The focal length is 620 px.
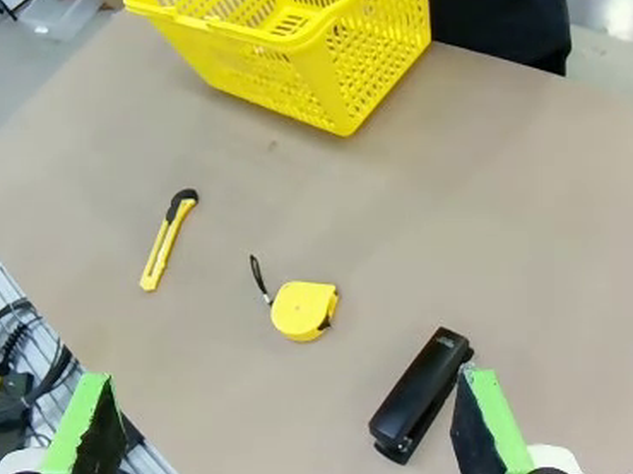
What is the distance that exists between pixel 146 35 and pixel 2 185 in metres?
0.377

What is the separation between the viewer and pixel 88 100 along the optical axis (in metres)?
1.003

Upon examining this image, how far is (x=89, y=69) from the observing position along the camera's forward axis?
1.063m

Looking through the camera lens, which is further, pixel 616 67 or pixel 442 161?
pixel 616 67

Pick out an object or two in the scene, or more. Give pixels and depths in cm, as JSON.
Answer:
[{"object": "tape measure", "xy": [296, 312], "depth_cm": 60.2}]

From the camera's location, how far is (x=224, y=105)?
2.814 feet

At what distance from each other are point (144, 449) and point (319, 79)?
1.692ft

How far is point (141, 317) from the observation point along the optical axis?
696 mm

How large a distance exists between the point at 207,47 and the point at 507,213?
1.337 feet

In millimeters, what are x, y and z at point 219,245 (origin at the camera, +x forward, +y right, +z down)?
(714, -112, 10)

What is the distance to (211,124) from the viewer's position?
84.5cm

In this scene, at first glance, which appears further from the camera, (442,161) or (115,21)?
(115,21)

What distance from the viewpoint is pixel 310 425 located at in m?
0.556

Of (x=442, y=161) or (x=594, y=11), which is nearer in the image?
(x=442, y=161)

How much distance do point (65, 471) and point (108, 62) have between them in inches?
42.19

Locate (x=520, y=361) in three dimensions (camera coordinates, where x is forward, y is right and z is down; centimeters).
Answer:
(52.0, 18.0, 11.1)

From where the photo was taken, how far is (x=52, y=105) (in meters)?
1.042

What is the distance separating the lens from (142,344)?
2.210 feet
